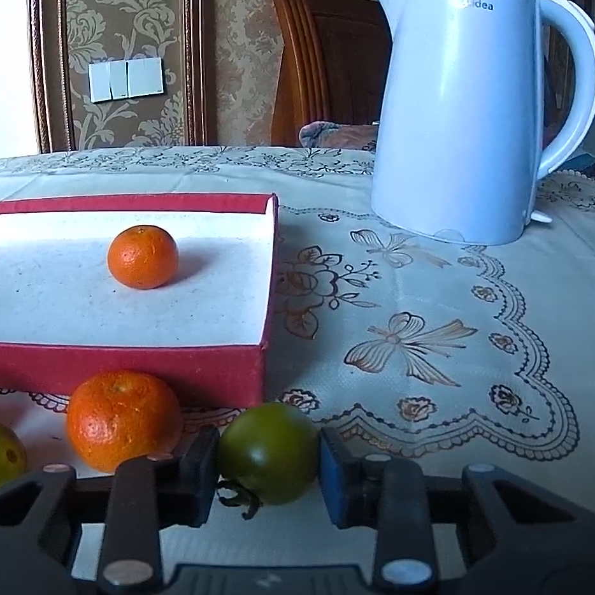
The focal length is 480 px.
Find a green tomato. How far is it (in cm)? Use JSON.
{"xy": [269, 450], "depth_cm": 12.4}
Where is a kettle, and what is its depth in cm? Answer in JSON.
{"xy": [460, 160], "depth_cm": 34.3}
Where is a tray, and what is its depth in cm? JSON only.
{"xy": [14, 289], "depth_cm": 29.1}
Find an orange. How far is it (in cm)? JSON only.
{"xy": [120, 416], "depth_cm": 16.1}
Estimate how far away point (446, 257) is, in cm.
33.7
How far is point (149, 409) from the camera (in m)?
0.165
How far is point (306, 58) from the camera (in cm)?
110.9
